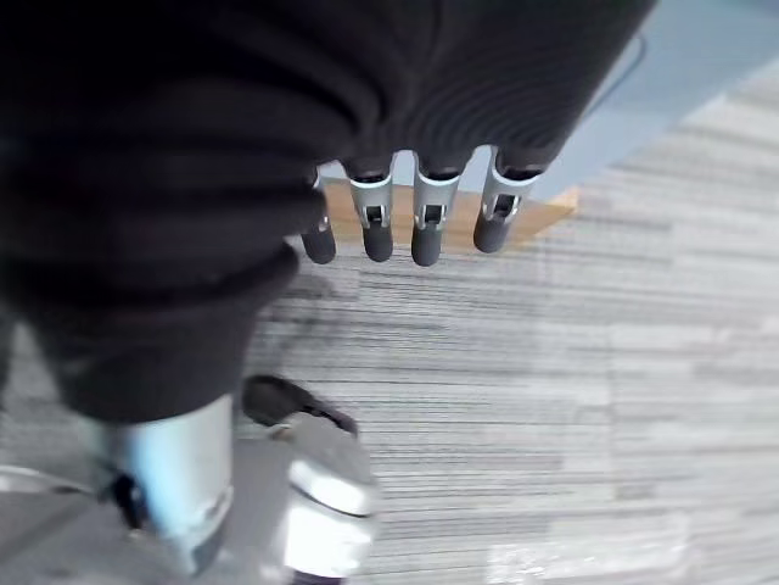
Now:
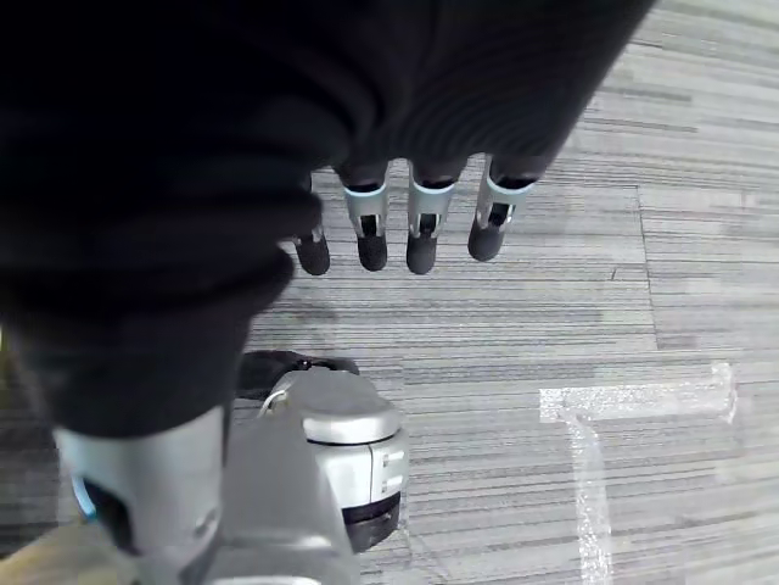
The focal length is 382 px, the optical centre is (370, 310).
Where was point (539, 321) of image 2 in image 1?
[497, 468]
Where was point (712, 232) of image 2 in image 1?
[681, 371]
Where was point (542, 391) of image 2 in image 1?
[493, 548]
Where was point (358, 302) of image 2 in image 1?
hidden
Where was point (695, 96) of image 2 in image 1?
[675, 225]
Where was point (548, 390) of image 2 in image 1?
[499, 547]
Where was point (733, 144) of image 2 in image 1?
[710, 277]
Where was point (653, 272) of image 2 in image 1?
[617, 415]
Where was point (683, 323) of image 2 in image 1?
[644, 469]
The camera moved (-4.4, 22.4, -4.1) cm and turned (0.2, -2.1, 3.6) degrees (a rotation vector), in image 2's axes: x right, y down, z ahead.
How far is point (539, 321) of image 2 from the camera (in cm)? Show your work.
In image 1: (497, 468)
Lens distortion: small
Without the rotation = (497, 468) rotated by (-0.2, 2.1, -3.6) degrees = (523, 463)
Disparity in y = 463 - 321 = 142 px
Pixels from centre = 463 - 310 = 153 px
Depth = (focal length * move down - pixels from centre * move ahead) / disparity = (382 * 22.4 - 153 * (-4.1)) / 142 = (8556.8 - (-627.3)) / 142 = 9184.1 / 142 = 64.7 cm
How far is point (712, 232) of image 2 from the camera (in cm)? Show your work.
In image 1: (681, 371)
Lens distortion: small
Without the rotation = (681, 371) rotated by (-0.2, 2.1, -3.6) degrees = (709, 354)
Disparity in y = 354 - 232 = 122 px
Pixels from centre = 354 - 310 = 44 px
Depth = (focal length * move down - pixels from centre * move ahead) / disparity = (382 * 22.4 - 44 * (-4.1)) / 122 = (8556.8 - (-180.4)) / 122 = 8737.2 / 122 = 71.6 cm
